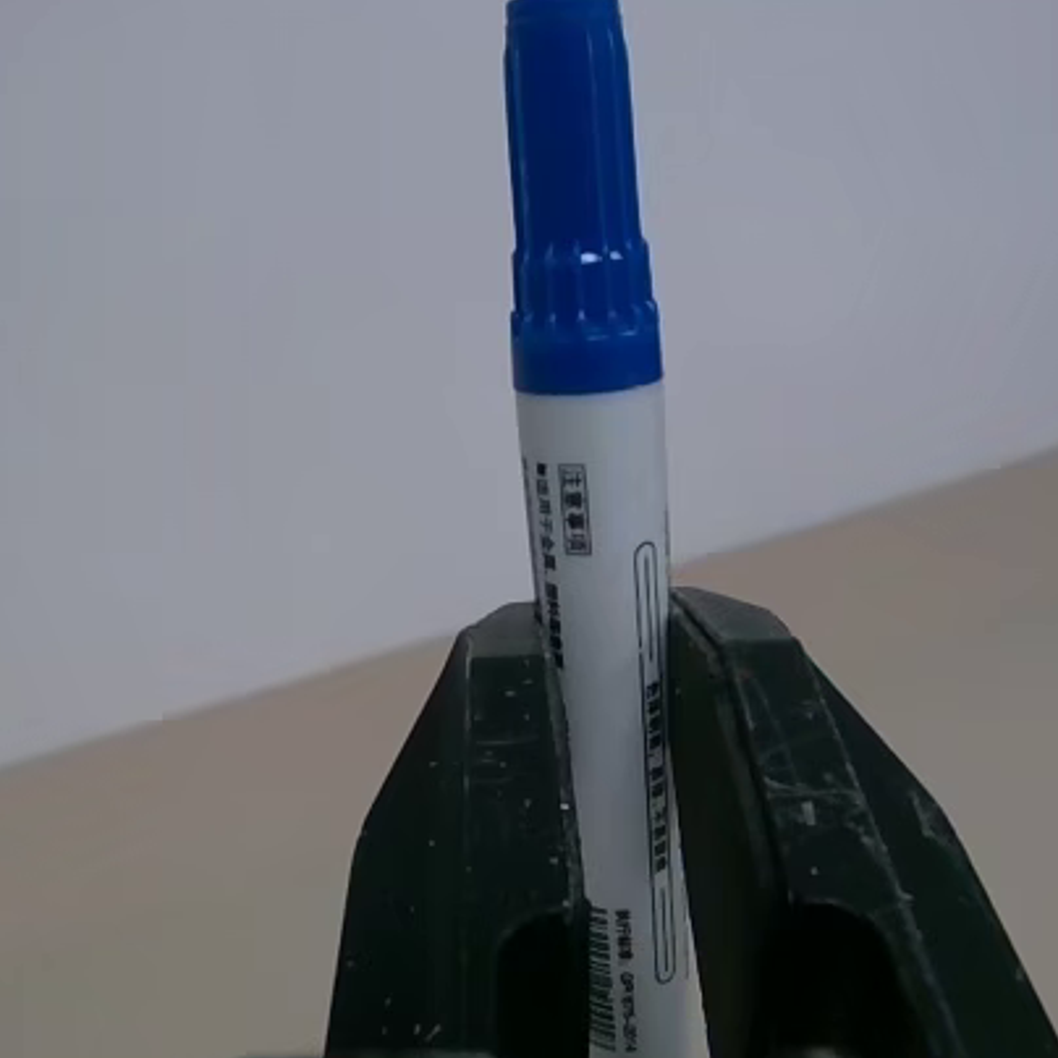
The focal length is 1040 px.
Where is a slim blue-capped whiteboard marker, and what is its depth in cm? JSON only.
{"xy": [587, 320], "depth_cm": 8.5}
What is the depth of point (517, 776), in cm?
6.9
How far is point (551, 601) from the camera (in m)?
0.092
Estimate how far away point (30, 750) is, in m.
0.576
